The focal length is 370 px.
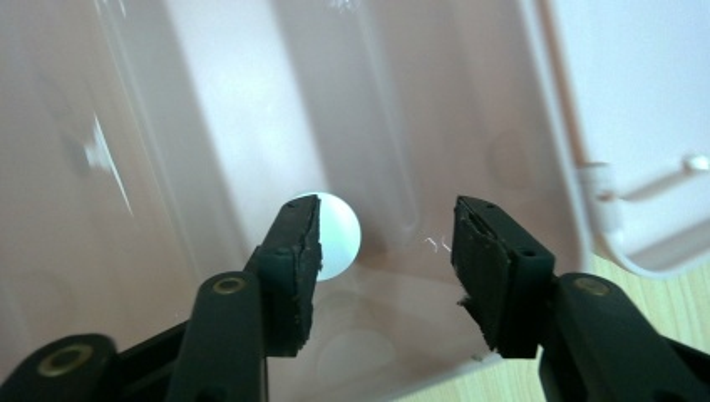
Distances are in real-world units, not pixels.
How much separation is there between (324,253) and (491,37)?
17.5 centimetres

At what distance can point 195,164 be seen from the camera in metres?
0.208

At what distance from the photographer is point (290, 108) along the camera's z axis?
21.4 centimetres

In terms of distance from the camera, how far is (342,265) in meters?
0.166

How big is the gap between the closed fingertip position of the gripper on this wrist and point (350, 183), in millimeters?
112

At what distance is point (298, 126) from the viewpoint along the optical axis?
0.216m

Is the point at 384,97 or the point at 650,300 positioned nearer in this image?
the point at 384,97

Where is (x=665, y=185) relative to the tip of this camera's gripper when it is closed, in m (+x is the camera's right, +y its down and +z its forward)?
(0.112, -0.013, 0.028)

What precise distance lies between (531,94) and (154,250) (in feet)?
0.825

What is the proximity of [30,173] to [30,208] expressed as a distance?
0.019 meters

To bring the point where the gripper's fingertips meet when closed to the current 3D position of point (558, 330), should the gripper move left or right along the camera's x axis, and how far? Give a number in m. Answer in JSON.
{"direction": "right", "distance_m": 0.028}

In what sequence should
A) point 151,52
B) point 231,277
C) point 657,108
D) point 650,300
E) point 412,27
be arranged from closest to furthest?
1. point 231,277
2. point 657,108
3. point 151,52
4. point 412,27
5. point 650,300

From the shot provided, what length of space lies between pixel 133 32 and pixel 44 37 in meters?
0.044

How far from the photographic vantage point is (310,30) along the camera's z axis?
0.213 m

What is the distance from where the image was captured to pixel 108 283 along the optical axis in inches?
8.03

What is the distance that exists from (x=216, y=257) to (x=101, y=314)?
7.0 centimetres

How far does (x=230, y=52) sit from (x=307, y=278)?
17.2cm

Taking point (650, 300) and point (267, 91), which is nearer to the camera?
point (267, 91)

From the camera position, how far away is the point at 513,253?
7.2 centimetres

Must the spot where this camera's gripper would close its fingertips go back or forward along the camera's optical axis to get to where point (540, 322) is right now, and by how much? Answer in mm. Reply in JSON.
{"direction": "back", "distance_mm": 39}

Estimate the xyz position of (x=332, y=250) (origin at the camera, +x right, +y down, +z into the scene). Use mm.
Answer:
(-10, 23, 165)

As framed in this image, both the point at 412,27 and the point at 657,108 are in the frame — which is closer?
the point at 657,108

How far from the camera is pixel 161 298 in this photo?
209 mm

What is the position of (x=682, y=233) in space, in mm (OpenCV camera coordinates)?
(116, 12, 128)

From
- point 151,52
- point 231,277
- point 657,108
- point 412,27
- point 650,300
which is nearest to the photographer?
point 231,277

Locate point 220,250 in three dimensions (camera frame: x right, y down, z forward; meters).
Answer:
(-0.079, 0.029, 0.213)

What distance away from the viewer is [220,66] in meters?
0.207
